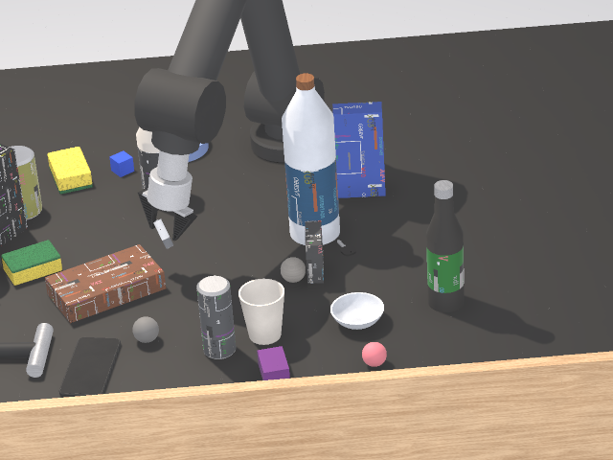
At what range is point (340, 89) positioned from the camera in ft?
13.20

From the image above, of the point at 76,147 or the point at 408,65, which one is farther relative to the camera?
the point at 408,65

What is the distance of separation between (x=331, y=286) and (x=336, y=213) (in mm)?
154

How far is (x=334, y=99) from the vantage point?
399.4cm

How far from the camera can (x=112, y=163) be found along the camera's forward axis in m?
3.81

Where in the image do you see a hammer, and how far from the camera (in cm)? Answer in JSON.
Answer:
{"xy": [31, 350], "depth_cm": 335.7}

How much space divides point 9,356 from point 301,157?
59.0 centimetres

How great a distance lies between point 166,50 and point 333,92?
5.382 ft

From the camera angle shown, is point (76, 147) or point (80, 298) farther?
point (76, 147)

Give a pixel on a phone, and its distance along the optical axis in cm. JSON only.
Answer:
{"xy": [90, 367], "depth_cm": 333.0}

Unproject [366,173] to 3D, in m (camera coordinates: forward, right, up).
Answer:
(3.679, 0.106, 0.099)

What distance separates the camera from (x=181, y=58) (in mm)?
3380

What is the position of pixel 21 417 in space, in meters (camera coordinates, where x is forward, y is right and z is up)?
(2.888, -0.397, -0.261)

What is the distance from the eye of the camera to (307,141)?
346.9 centimetres

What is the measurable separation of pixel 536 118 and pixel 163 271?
2.739 feet

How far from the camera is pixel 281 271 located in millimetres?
3492

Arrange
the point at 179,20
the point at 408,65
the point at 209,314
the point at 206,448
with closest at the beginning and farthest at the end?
the point at 206,448 < the point at 209,314 < the point at 408,65 < the point at 179,20

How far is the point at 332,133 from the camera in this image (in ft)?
11.47

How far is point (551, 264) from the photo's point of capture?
350.7 centimetres
